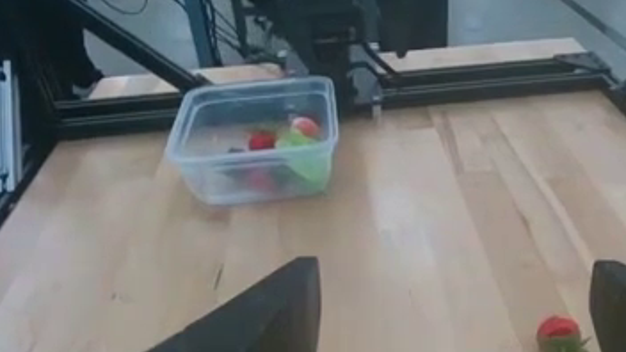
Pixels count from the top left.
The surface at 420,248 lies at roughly fifty-three centimetres from the camera.
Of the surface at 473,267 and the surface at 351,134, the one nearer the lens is the surface at 473,267.
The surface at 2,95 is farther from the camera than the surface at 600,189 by sixteen centimetres.
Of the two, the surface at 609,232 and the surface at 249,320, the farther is the surface at 609,232.
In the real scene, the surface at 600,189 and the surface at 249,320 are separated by fifty-eight centimetres, point to point.
